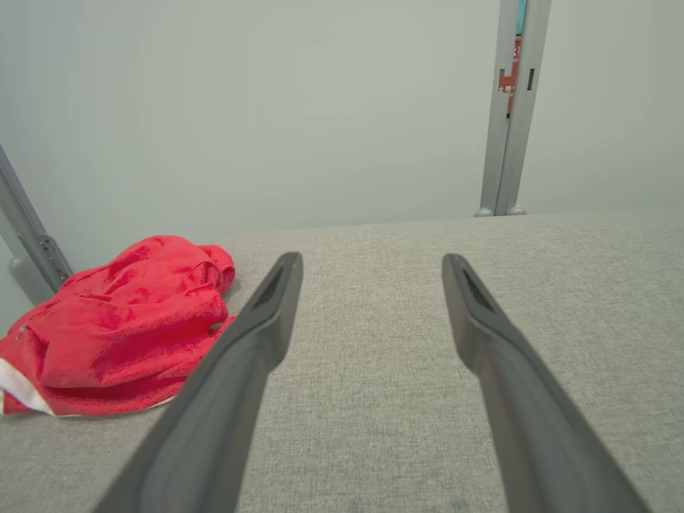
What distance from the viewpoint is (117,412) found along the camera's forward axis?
8.54 inches

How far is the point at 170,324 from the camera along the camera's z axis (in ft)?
0.762

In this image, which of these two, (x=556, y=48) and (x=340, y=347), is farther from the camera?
(x=556, y=48)

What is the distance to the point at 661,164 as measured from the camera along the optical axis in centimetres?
63.3

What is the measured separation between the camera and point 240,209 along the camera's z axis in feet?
2.388

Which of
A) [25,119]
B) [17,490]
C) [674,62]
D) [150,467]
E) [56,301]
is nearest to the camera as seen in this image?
[150,467]

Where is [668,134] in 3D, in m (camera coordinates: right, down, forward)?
(0.617, -0.231, 0.603)

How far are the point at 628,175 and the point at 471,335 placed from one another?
2.619 feet

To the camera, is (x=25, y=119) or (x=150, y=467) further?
(x=25, y=119)

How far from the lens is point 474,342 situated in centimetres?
8.3

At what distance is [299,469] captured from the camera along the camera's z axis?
0.596 ft

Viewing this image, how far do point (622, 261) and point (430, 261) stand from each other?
16.8 centimetres

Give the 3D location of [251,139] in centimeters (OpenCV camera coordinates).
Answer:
(-16.8, -22.0, 65.2)

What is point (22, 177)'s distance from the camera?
2.329ft

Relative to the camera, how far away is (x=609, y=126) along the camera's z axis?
602 mm

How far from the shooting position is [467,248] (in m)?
0.338

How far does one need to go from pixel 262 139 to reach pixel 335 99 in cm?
15.6

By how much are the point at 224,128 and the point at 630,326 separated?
2.143 ft

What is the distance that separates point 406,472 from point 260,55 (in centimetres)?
62.5

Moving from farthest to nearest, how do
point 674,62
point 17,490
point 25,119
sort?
point 25,119
point 674,62
point 17,490

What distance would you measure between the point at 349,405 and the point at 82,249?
33.20 inches

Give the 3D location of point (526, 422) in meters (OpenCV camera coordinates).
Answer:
(0.034, 0.030, 0.062)
